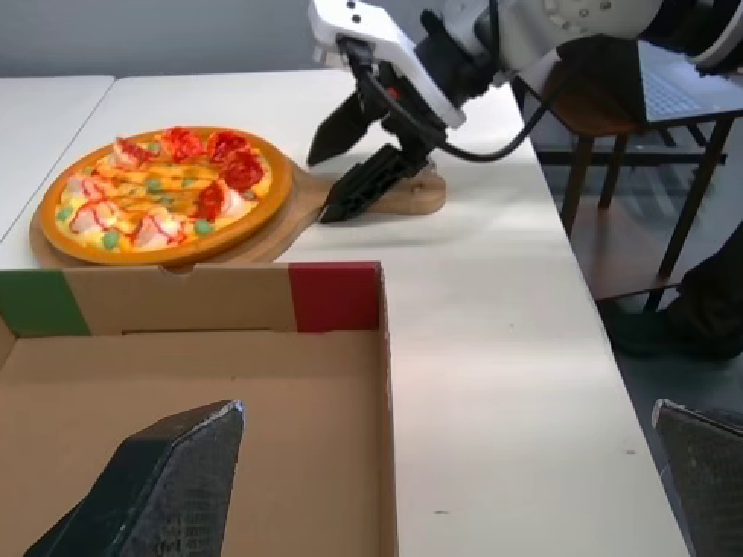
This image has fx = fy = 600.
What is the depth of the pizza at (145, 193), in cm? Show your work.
Physical span ≈ 14.2 cm
Edges: (53, 213), (271, 167)
Span in pixels = √((271 − 53)² + (213 − 167)²) = 223 px
Depth = focal length × physical span ÷ span in pixels = 600 × 14.2 ÷ 223 = 38.2 cm
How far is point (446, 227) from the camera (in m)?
0.41
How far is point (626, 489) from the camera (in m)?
0.27
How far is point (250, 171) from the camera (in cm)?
40.5
